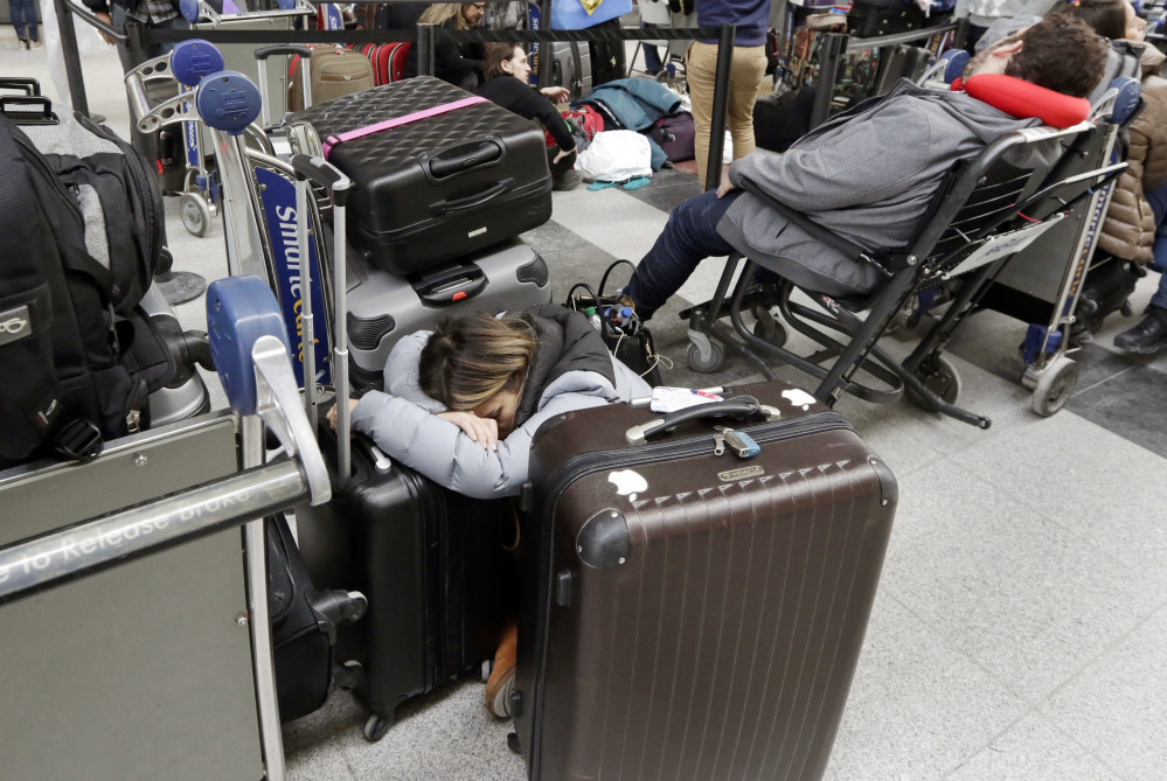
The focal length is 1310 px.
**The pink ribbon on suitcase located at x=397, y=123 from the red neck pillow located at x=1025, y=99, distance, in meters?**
About 1.316 meters apart.

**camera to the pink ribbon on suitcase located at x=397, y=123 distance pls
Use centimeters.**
Its depth is about 260.1 centimeters.

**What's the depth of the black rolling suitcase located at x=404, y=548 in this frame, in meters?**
Approximately 2.123 meters.

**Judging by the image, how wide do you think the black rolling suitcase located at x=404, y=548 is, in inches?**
roughly 13.6 inches

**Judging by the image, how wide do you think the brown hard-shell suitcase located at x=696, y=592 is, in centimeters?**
56.9 centimeters, roughly.

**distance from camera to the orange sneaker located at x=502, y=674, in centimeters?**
That's 230.2 centimeters.

